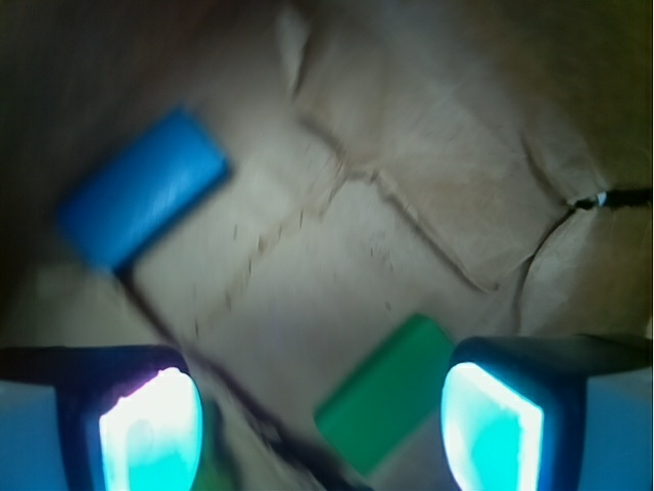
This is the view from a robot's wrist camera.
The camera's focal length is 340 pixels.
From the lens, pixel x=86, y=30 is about 108mm away.
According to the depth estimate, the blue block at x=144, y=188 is 128mm from the camera.
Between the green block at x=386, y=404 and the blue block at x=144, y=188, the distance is 128mm.
